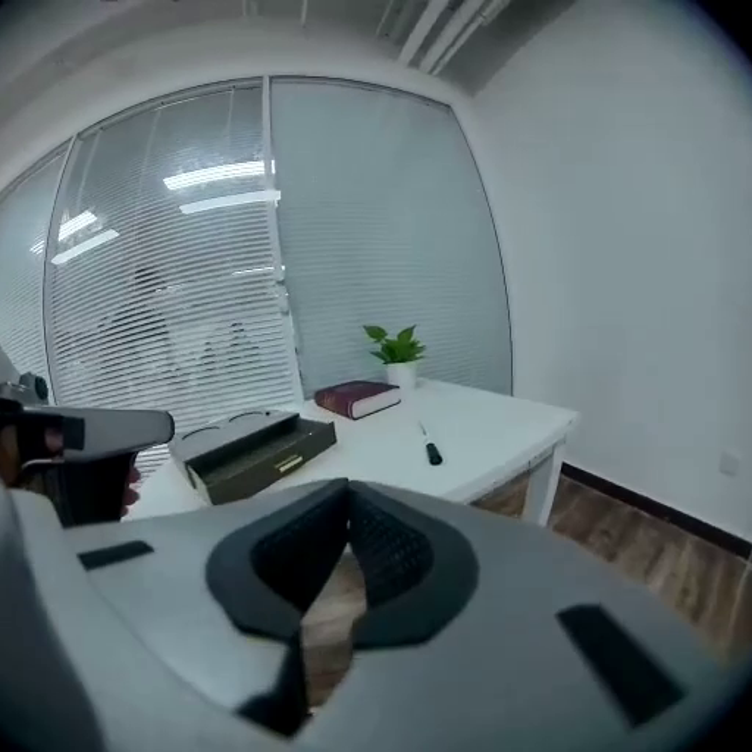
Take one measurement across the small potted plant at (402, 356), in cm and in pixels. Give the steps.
Real span ≈ 14.7 cm
Edge pixels: (375, 356), (422, 356)
Apparent span = 422 − 375 = 47 px
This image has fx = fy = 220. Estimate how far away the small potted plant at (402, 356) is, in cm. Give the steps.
Distance = focal length × real span / apparent span = 220 × 14.7 / 47 = 68.8 cm
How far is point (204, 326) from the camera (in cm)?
65.2
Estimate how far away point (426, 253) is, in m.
0.87
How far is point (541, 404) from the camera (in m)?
0.39
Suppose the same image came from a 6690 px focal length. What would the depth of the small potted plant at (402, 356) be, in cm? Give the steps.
Distance = focal length × real span / apparent span = 6690 × 14.7 / 47 = 2092.4 cm
